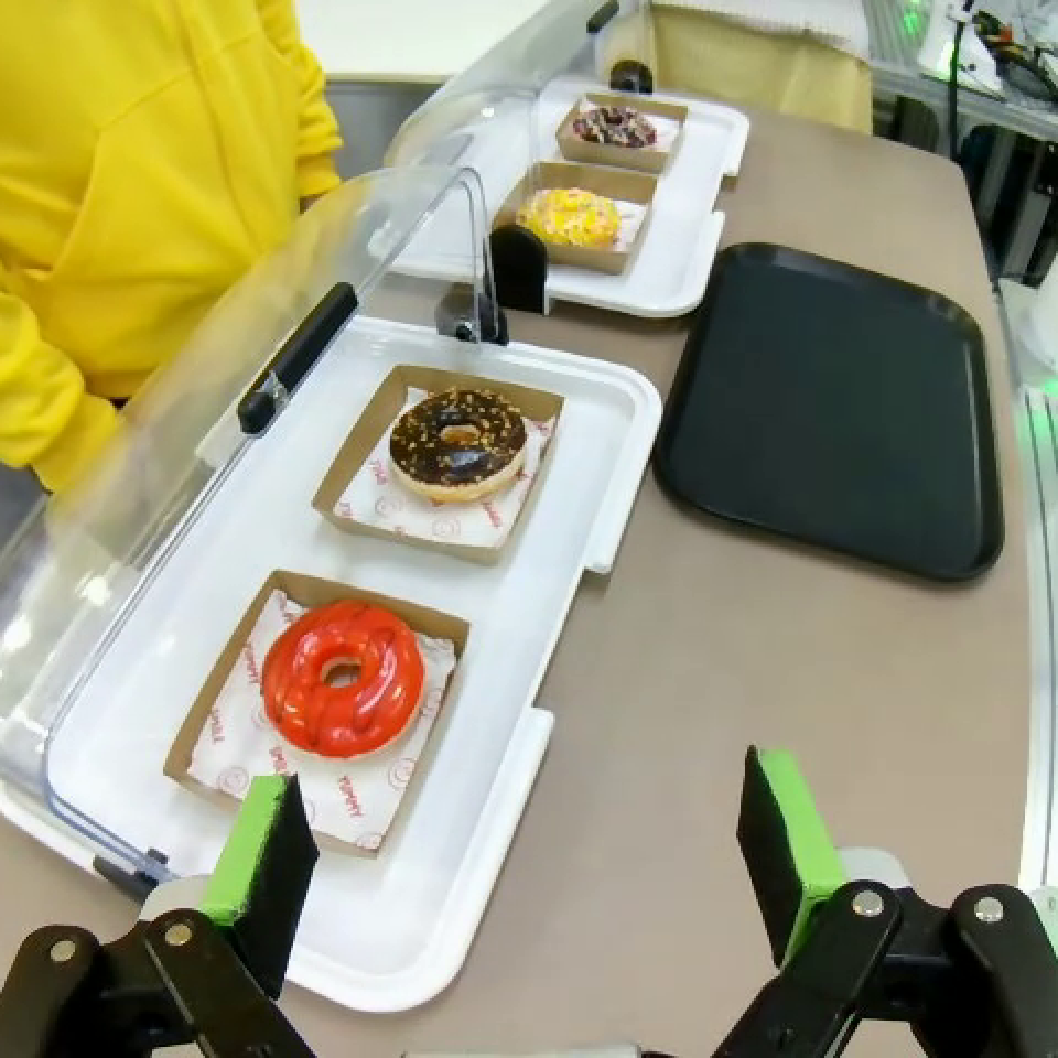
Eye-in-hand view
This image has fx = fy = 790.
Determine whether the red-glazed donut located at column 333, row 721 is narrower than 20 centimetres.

Yep

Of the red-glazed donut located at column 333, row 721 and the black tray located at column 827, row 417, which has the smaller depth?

The red-glazed donut

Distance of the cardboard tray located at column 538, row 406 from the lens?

~22.0 inches

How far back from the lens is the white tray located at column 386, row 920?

~15.0 inches

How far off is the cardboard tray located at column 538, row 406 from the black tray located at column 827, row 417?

~8.8 inches

